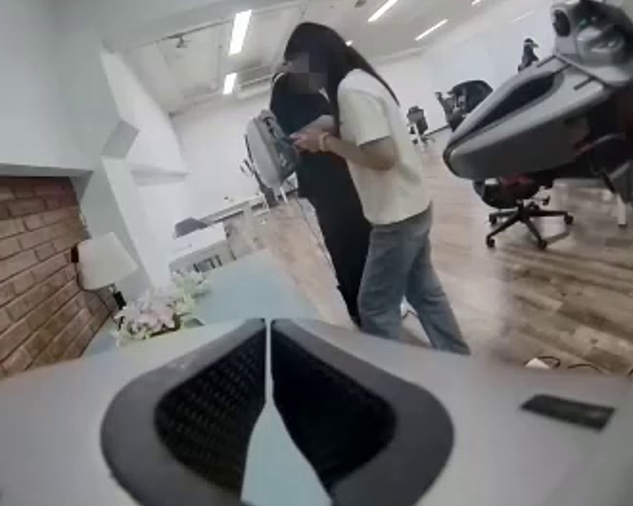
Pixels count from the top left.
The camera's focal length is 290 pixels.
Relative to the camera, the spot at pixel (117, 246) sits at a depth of 35 in.
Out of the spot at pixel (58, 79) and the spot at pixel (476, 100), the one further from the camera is the spot at pixel (476, 100).
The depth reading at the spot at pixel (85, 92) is 35 in.
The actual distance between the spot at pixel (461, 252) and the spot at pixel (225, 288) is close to 68 in.
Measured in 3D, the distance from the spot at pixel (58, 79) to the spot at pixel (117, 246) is 33 in.
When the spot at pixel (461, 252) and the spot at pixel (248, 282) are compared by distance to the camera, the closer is the spot at pixel (248, 282).
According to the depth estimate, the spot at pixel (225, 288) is 41 in from the camera.
